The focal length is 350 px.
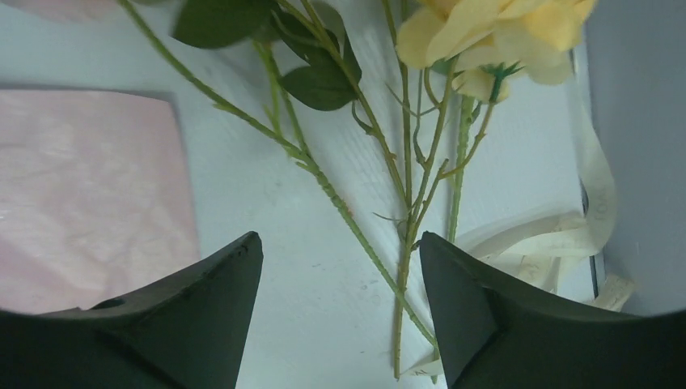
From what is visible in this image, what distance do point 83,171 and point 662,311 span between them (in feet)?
1.61

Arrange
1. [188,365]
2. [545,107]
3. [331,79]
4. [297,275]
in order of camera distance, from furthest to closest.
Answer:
[297,275]
[545,107]
[331,79]
[188,365]

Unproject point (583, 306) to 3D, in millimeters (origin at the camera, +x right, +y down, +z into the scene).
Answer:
(51, 23, 73)

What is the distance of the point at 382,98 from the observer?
20.5 cm

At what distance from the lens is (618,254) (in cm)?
33.6

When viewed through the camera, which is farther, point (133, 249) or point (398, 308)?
point (398, 308)

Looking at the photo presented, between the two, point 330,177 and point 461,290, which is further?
point 330,177

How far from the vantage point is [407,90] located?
204 mm

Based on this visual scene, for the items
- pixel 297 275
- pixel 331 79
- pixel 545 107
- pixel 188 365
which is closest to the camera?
pixel 188 365

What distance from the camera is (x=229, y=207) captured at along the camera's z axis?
9.22 inches

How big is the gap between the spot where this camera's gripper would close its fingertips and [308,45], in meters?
0.09

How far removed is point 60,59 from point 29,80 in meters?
0.02

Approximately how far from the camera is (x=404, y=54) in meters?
0.14

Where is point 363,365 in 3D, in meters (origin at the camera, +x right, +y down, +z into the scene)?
(0.020, 0.166, 0.345)

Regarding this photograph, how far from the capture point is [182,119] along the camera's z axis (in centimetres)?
20.1

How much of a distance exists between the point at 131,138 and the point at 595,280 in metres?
0.40

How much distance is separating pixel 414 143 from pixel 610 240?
24.8 centimetres

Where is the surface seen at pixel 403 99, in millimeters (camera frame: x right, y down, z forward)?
(35, -58, 207)

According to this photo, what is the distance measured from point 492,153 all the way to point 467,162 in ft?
0.06

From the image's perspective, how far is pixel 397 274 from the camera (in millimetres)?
284

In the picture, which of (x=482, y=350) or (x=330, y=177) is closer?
(x=482, y=350)

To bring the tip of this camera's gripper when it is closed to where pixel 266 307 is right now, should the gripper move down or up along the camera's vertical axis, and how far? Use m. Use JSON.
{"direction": "down", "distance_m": 0.073}

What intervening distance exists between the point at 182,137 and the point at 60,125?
65 millimetres

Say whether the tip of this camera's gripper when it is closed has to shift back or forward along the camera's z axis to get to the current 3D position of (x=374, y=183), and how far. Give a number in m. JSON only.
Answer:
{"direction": "forward", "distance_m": 0.087}

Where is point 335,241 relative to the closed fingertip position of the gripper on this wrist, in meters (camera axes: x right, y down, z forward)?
(-0.005, 0.014, 0.110)

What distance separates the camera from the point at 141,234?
9.31 inches

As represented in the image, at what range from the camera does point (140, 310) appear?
6.6cm
